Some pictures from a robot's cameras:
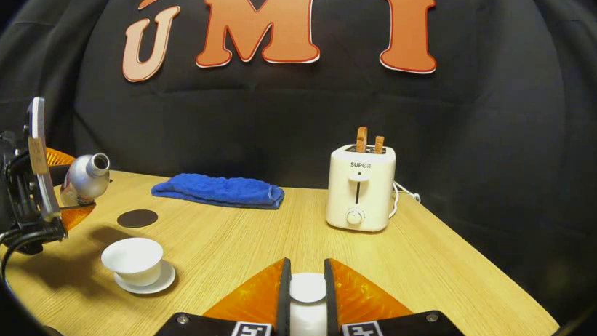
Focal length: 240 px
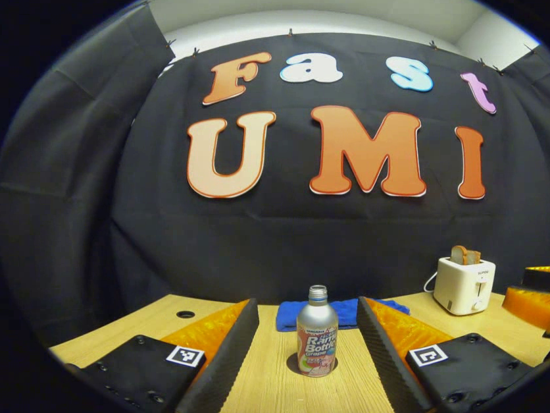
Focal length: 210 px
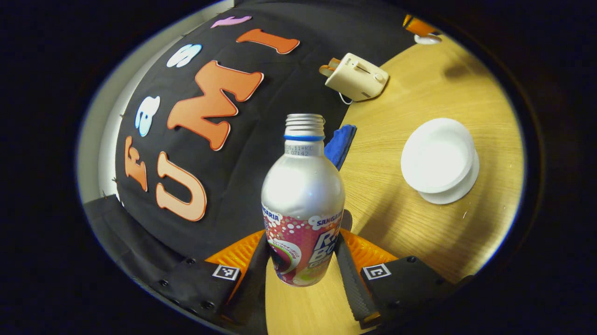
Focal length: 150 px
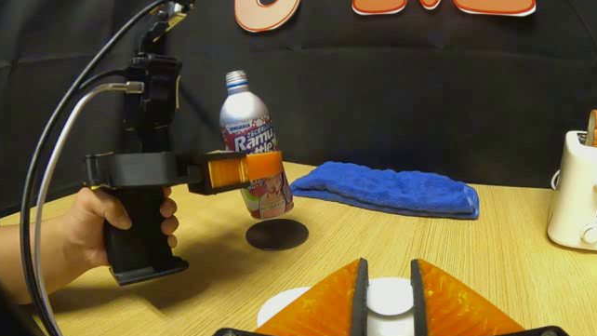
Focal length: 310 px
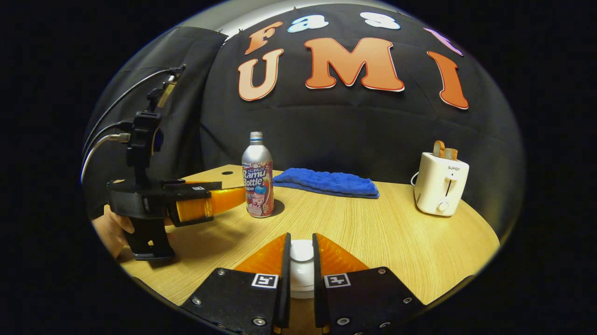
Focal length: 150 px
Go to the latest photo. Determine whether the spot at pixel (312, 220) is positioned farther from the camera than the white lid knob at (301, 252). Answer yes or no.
Yes
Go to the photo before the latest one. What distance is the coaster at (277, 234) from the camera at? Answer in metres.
0.44 m
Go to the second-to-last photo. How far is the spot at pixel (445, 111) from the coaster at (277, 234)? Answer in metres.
0.40 m
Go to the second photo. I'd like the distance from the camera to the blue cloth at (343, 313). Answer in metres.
0.44 m
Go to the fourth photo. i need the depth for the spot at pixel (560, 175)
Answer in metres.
0.32 m
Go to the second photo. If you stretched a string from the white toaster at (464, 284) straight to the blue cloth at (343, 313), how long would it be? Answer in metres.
0.34 m
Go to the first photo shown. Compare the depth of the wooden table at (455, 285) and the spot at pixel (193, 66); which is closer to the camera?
The wooden table at (455, 285)
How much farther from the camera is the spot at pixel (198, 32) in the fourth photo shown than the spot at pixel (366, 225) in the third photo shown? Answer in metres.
0.65 m
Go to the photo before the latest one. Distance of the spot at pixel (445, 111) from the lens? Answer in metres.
0.51 m
